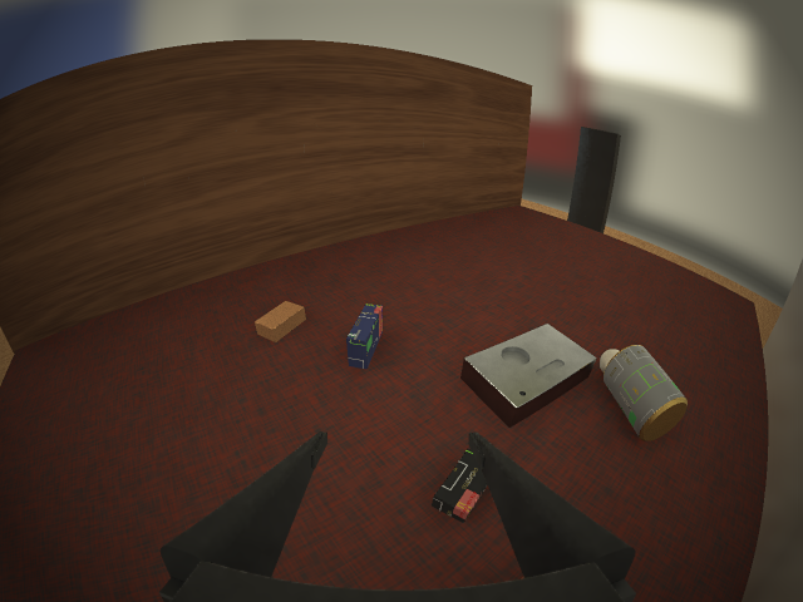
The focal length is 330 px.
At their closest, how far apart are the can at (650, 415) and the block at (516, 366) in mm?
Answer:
About 20 mm.
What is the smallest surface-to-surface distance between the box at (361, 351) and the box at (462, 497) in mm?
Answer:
About 179 mm.
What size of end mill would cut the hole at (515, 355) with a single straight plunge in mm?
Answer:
About 39 mm.
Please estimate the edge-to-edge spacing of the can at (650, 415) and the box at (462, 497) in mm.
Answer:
About 179 mm.
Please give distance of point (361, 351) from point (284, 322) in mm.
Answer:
About 146 mm.
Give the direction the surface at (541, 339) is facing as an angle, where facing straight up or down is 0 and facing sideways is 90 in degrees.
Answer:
About 0°.
